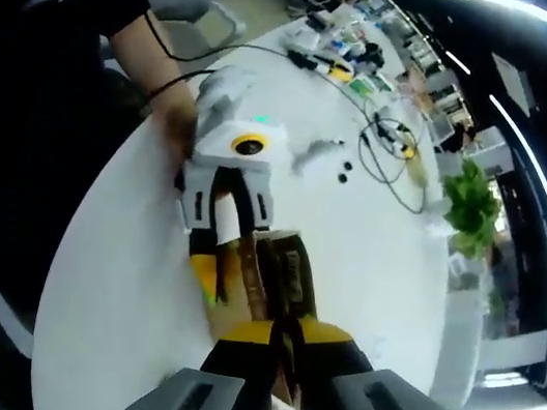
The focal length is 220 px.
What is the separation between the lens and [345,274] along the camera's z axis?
1.232 feet

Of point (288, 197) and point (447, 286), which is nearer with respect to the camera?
point (288, 197)

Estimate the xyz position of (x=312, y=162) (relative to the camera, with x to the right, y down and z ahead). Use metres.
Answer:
(0.068, -0.077, 0.382)

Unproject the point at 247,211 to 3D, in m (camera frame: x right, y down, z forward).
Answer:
(-0.026, 0.007, 0.218)

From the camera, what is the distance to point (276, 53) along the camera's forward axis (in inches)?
18.48

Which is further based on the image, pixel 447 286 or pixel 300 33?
pixel 447 286

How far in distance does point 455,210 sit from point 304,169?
581 mm

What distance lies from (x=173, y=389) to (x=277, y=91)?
47.8 cm

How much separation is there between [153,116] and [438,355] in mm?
1196

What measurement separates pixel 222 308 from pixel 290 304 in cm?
9.7

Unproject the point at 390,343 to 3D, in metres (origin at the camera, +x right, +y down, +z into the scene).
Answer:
(0.283, 0.334, 0.403)

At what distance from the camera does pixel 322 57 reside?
507mm

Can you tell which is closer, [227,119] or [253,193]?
[227,119]

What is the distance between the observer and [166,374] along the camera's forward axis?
180mm

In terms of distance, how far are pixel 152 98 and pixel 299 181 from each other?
0.270m

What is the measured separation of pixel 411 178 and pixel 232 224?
2.352 feet

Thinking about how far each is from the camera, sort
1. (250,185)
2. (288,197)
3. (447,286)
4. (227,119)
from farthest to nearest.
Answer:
(447,286) → (288,197) → (250,185) → (227,119)

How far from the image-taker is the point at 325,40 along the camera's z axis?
1.770 ft

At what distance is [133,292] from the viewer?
0.195 meters

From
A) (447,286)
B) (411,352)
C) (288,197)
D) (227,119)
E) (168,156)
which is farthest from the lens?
(447,286)

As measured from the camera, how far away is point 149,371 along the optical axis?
0.171 m

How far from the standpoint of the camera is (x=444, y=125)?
2.280 meters

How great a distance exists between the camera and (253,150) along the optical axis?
0.577 ft
